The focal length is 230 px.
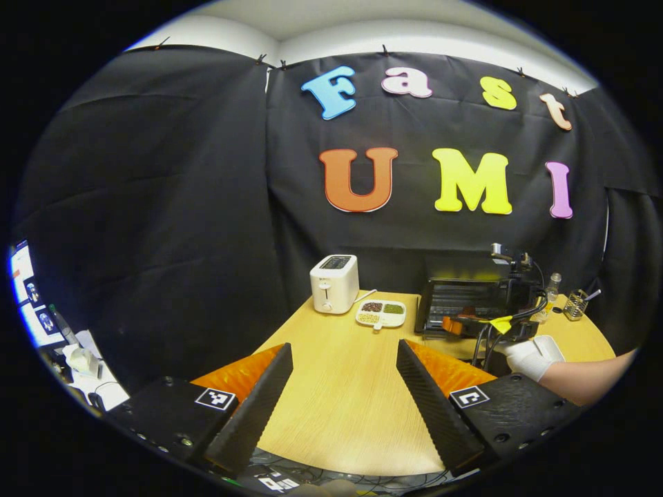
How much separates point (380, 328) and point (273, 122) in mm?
981

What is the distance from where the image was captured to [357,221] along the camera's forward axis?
2.822 ft

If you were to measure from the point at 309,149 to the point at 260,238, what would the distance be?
1.532ft

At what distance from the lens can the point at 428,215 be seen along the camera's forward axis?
0.773 metres

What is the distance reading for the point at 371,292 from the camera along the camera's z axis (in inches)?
31.34

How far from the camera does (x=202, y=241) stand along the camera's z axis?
68.0 cm

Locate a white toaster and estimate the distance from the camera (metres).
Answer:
[333, 284], 0.646 metres

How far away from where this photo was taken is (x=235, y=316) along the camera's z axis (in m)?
0.804

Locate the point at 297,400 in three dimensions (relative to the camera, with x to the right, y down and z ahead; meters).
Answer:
(-0.076, 0.342, 0.340)

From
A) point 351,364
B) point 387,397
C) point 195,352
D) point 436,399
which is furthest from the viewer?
point 195,352

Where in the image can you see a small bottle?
(552, 287)

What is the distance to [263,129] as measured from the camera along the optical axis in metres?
0.772

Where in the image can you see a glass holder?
(575, 303)

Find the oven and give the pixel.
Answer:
(442, 301)

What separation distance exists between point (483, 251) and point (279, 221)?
86.8 centimetres

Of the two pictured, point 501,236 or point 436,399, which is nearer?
point 436,399

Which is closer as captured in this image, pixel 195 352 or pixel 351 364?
pixel 351 364

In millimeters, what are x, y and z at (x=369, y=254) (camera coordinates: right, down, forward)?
(150, 26, 871)

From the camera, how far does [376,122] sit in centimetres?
74.9

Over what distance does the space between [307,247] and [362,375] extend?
66.5 cm

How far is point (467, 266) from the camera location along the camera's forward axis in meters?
0.534
